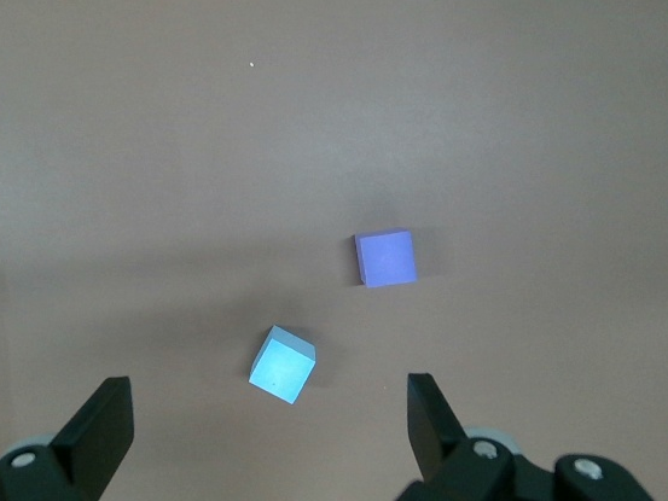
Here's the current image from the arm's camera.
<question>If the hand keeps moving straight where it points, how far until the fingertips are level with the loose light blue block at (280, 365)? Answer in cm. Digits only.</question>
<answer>37.2</answer>
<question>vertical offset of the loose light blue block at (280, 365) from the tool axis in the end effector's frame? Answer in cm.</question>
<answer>down: 16.4</answer>
